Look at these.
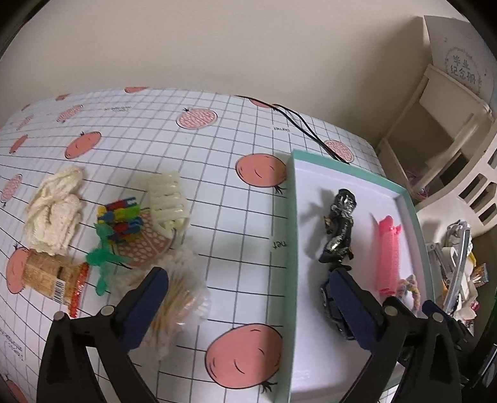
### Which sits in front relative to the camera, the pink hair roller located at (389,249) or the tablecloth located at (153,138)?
the pink hair roller

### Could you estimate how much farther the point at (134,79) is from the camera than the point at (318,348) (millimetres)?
251 millimeters

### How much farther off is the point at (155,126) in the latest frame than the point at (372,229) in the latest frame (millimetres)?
38 millimeters

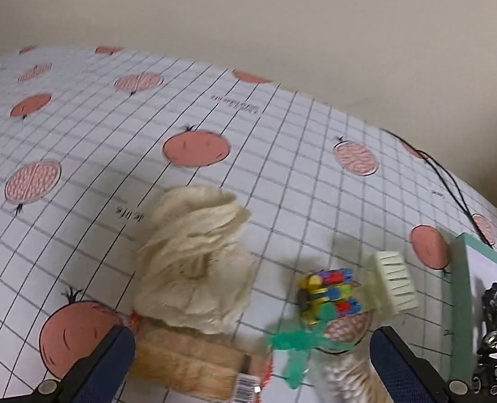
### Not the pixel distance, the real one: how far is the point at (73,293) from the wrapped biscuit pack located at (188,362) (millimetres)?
109 millimeters

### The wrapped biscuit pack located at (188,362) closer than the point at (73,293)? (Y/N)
Y

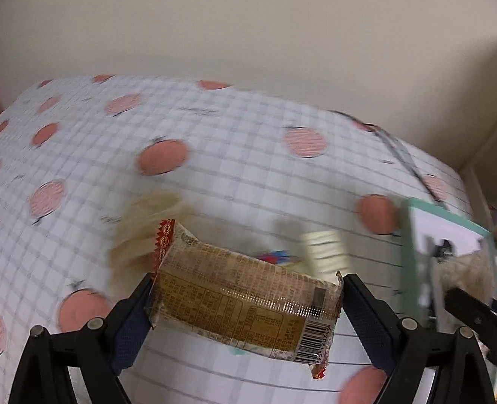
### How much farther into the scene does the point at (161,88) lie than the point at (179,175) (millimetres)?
111 millimeters

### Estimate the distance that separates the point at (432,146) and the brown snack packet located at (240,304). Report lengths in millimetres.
586 millimeters

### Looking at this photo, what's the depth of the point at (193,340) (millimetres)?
171 millimeters

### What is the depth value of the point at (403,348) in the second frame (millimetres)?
77 millimeters

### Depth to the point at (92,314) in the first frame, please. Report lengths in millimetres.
114 millimeters

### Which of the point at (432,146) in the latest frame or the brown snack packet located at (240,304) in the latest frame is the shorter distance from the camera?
the brown snack packet located at (240,304) in the latest frame

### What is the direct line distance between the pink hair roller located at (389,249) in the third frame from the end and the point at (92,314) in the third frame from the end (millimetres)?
337 millimeters

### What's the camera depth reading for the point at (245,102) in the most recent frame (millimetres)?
367 millimeters

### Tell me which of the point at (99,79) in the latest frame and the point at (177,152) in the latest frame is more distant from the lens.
the point at (99,79) in the latest frame

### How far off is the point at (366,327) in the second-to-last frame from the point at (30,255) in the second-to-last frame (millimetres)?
300 millimeters

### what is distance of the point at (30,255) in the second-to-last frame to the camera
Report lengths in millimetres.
184 millimeters

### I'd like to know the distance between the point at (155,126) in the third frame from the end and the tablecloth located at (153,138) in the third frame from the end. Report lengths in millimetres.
32 millimeters

